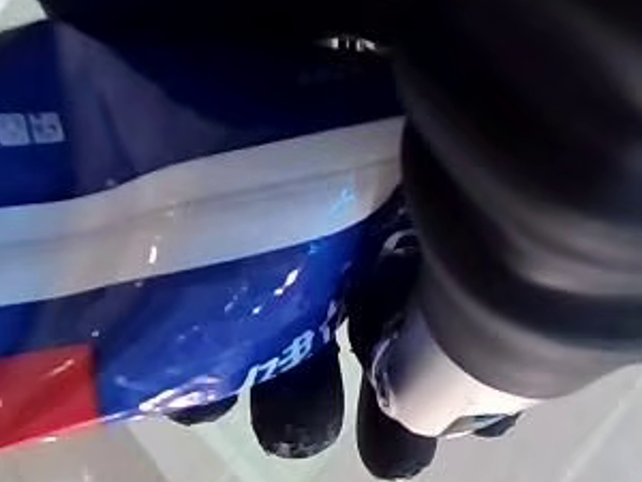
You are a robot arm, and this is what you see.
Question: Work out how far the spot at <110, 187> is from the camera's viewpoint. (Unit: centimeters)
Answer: 8.0 cm

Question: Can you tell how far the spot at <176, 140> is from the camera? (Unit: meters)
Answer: 0.079 m

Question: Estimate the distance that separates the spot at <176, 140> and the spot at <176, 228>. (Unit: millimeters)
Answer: 11 mm

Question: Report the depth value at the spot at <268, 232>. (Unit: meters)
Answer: 0.088 m

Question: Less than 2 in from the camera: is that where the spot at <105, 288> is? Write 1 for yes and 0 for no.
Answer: 0

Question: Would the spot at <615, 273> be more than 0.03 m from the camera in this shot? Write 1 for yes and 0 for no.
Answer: 1

